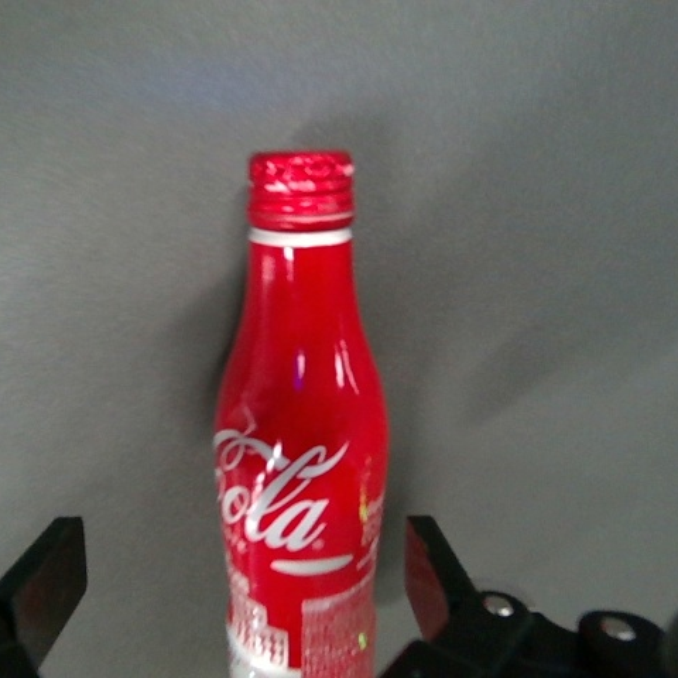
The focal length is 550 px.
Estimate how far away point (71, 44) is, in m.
0.14
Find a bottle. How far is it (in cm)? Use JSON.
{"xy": [300, 438], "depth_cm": 13.7}
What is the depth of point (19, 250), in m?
0.16
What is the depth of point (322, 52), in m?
0.15
